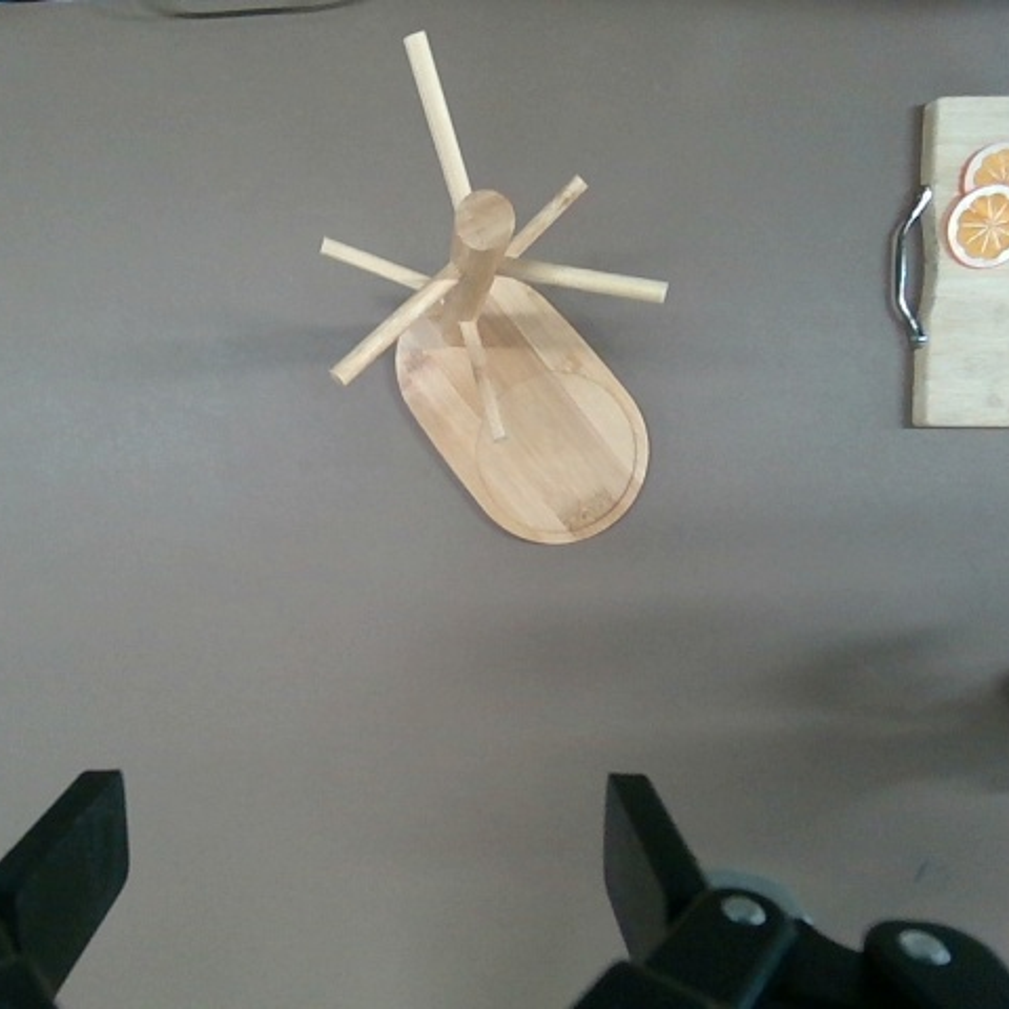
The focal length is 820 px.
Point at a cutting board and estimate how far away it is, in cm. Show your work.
Location: (1001, 362)
Opposite edges: (997, 97), (997, 425)
Span in pixels = 425 - 97 = 328 px
True span ~ 23.7 cm
Depth = focal length * true span / span in pixels = 820 * 23.7 / 328 = 59.2 cm
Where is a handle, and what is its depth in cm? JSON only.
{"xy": [925, 194], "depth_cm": 59.4}
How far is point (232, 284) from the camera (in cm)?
61.0
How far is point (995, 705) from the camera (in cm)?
63.2
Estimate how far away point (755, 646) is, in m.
0.63
